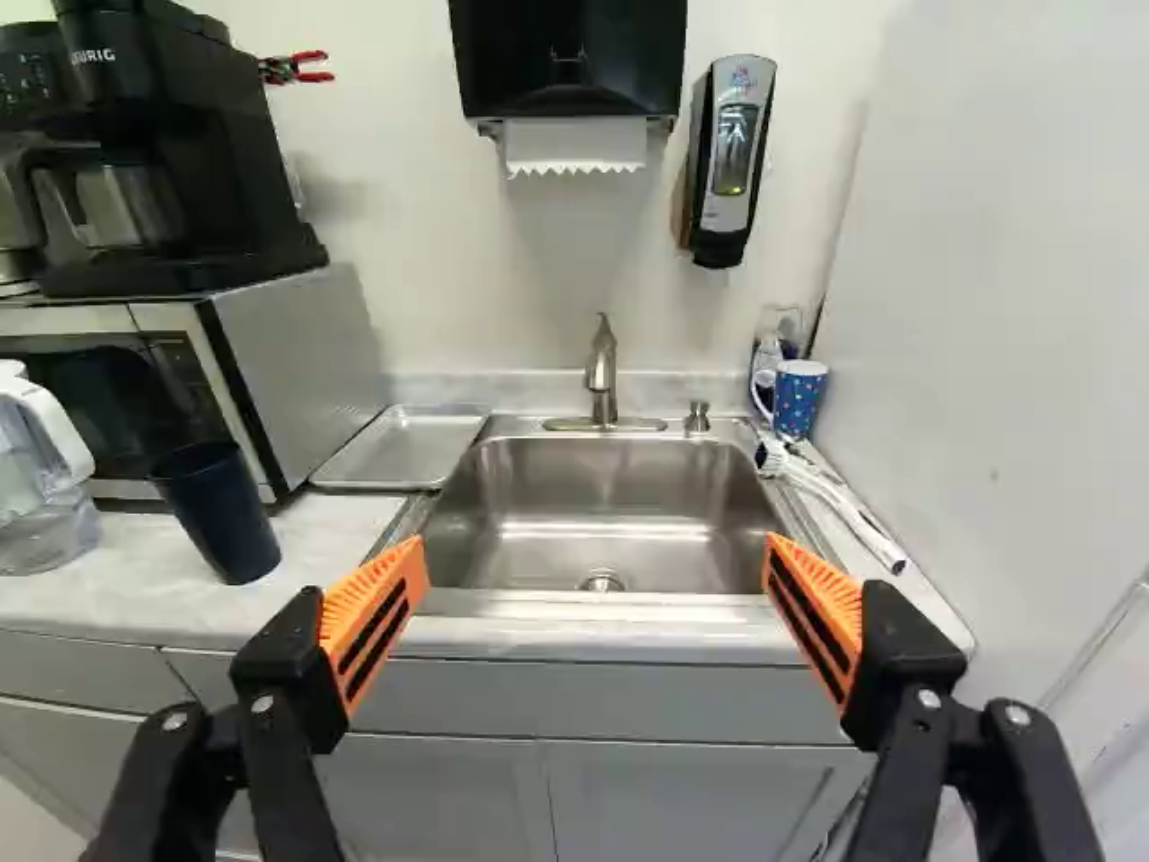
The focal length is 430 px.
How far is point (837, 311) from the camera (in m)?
0.756
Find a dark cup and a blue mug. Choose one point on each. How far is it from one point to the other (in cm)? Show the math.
Dark cup: at (216, 519), depth ≈ 47.7 cm
Blue mug: at (798, 404), depth ≈ 78.6 cm
Gap in the image plane ≈ 82.3 cm
Depth gap = 78.6 - 47.7 = 30.9 cm
Straight-line distance = √(gap in the image plane² + depth gap²) = √(82.3² + 30.9²) = 87.9 cm
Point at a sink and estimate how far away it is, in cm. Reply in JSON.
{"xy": [602, 510], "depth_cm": 91.4}
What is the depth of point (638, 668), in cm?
47.8
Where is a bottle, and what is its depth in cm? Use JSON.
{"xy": [780, 334], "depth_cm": 85.2}
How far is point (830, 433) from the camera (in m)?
0.771
